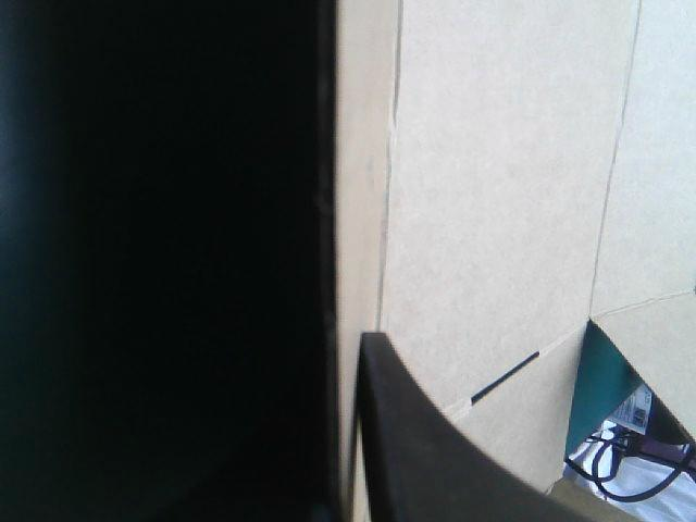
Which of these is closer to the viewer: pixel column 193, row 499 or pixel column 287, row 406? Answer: Pixel column 193, row 499.
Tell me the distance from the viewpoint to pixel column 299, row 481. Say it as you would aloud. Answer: Three inches.
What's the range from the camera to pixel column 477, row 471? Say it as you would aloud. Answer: Three inches.
